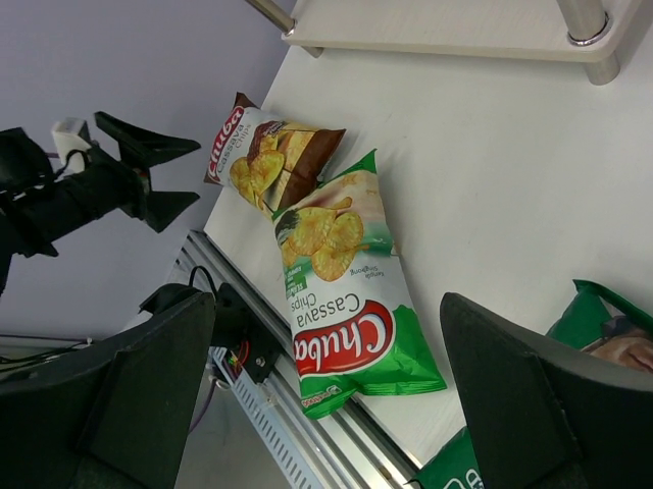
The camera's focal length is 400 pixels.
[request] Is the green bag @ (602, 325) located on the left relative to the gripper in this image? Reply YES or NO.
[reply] NO.
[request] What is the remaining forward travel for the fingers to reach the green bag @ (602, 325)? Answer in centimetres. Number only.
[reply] 5.7
